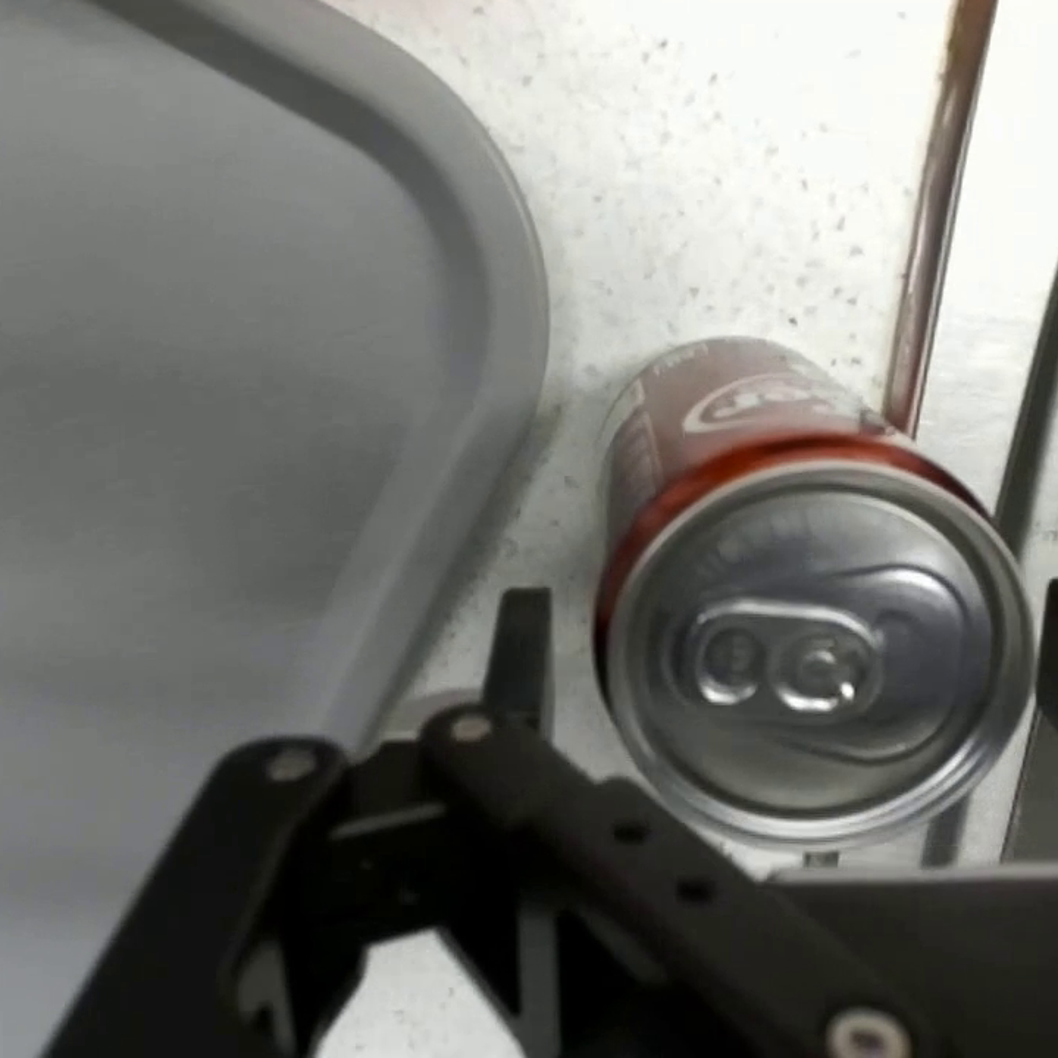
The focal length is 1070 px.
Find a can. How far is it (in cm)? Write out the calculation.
Position in the image: (816, 626)
Endpoints: (599, 583), (1029, 607)
Size in pixels = sqrt((1029 - 599)**2 + (607 - 583)**2) = 431 px
True size ~ 5.5 cm
Distance = focal length * true size / size in pixels = 1070 * 5.5 / 431 = 13.7 cm
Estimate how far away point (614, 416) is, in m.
0.22
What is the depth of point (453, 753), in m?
0.11
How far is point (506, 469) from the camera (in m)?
0.23
